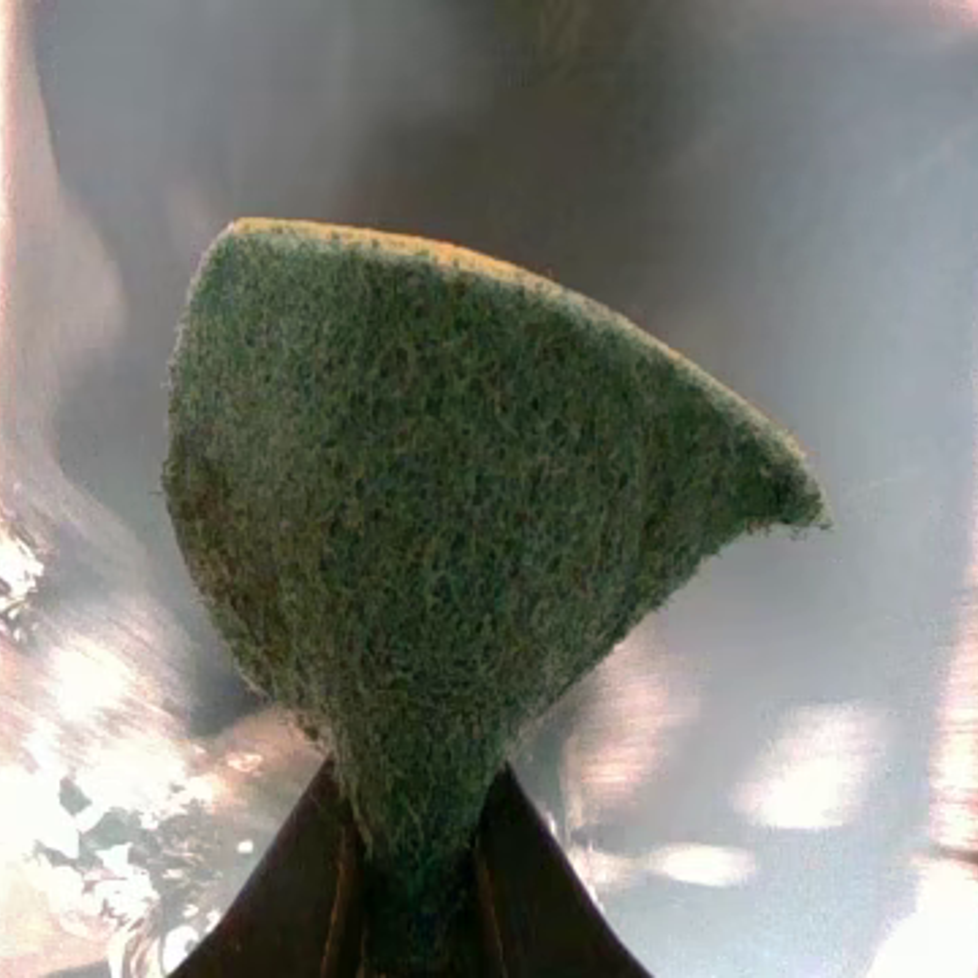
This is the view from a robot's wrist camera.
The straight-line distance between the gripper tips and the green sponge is 4.0cm.
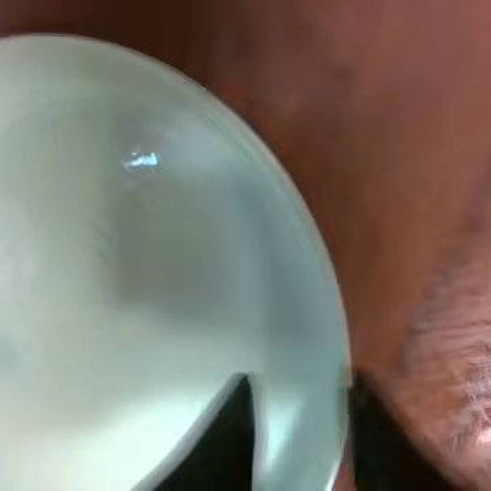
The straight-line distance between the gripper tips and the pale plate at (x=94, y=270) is 8.4cm.
